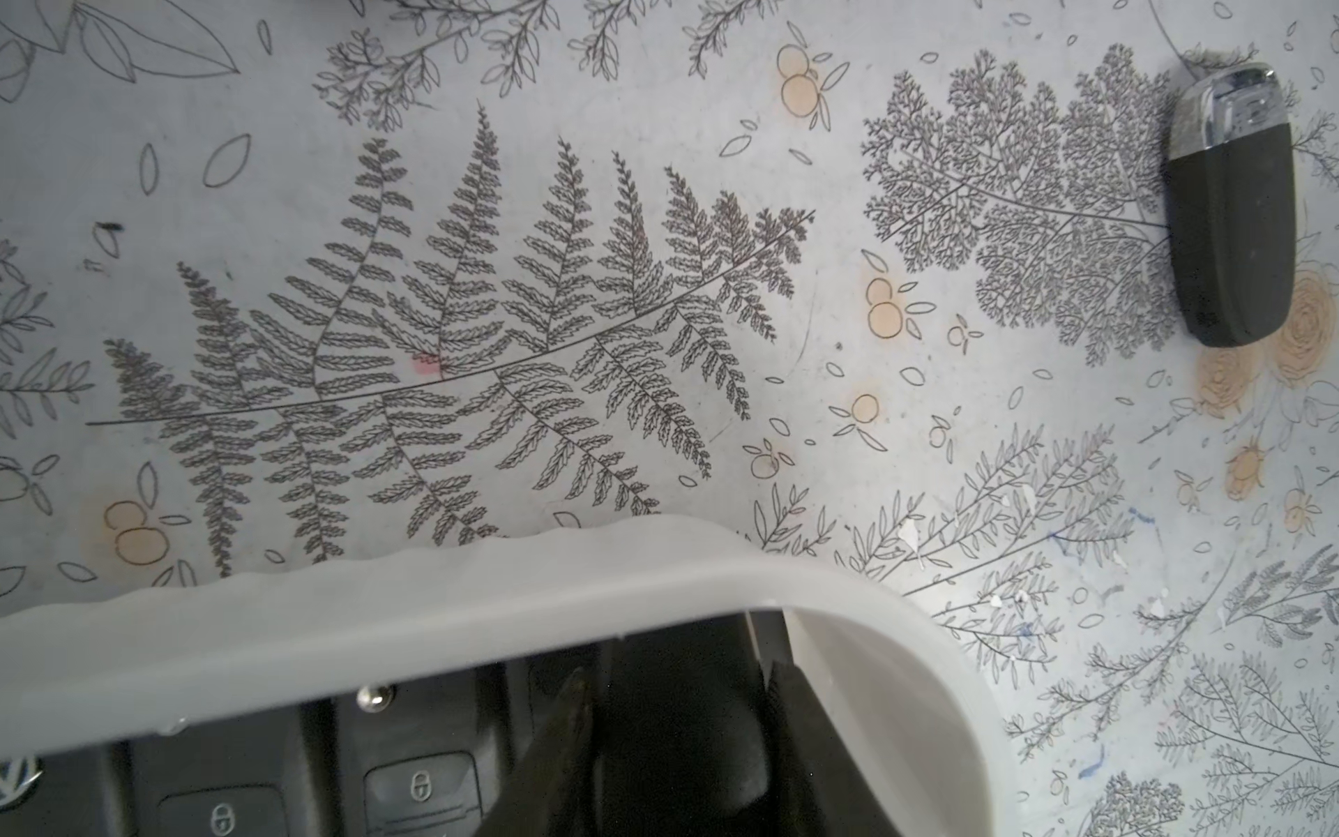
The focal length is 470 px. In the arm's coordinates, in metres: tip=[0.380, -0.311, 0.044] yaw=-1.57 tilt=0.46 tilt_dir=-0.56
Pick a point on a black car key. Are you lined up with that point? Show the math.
Black car key: at (681, 740)
Where the gripper would land: (677, 688)
Gap right in the image: about -0.005 m
Gap up in the image: about 0.007 m (measured in the arm's xy plane; from this camera angle, the point appears below the landing spot)
Image right, in the arm's axes = (cos(yaw), sin(yaw)) = (cos(-1.57), sin(-1.57)) = (0.001, -1.000)
Image up, in the arm's axes = (-sin(yaw), cos(yaw)) = (1.000, 0.001)
Move = gap right * image right + gap up * image up = -0.005 * (0.001, -1.000) + 0.007 * (1.000, 0.001) = (0.007, 0.005) m
Goal = tip + move = (0.380, -0.311) + (0.007, 0.005) = (0.387, -0.306) m
Length of the move = sqrt(0.007^2 + 0.005^2) = 0.009 m
Lined up (within 0.02 m)? 0.009 < 0.02, so yes
